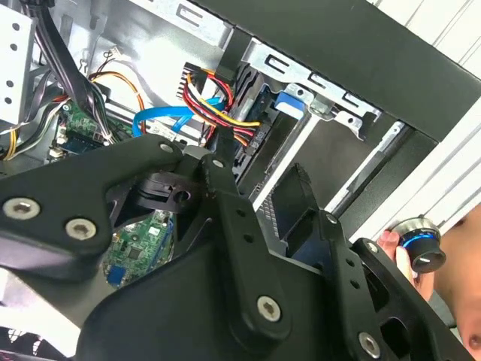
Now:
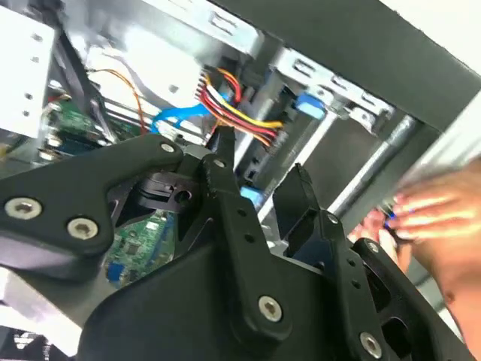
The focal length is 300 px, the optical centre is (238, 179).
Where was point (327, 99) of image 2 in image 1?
[307, 99]
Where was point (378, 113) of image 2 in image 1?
[363, 116]
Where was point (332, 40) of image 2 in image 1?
[305, 35]
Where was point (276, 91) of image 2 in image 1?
[257, 90]
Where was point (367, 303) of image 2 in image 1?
on the gripper
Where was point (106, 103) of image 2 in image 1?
[111, 105]
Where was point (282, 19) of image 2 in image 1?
[251, 11]
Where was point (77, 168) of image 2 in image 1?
on the gripper
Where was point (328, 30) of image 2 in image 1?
[300, 23]
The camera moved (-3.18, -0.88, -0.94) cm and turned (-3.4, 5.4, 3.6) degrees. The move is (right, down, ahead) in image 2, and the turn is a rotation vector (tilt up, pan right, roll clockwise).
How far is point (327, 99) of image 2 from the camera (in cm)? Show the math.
Same point in image 1: (307, 99)
Lens distortion: small
Without the rotation = (307, 99) rotated by (3.4, -5.4, -3.6) degrees = (273, 78)
Parallax in x = 273 - 327 = -54 px
Pixels from centre = 273 - 238 = 35 px
Depth = (focal length * move right - pixels from centre * move ahead) / parallax = (300 * (-3.18) - 35 * (-0.94)) / (-54) = (-954 - (-32.9)) / (-54) = -921.1 / (-54) = 17.1 cm
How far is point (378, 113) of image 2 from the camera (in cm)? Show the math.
Same point in image 1: (363, 116)
Lens distortion: small
Without the rotation = (363, 116) rotated by (3.4, -5.4, -3.6) degrees = (328, 93)
Parallax in x = 328 - 378 = -50 px
Pixels from centre = 328 - 238 = 90 px
Depth = (focal length * move right - pixels from centre * move ahead) / parallax = (300 * (-3.18) - 90 * (-0.94)) / (-50) = (-954 - (-84.6)) / (-50) = -869.4 / (-50) = 17.4 cm
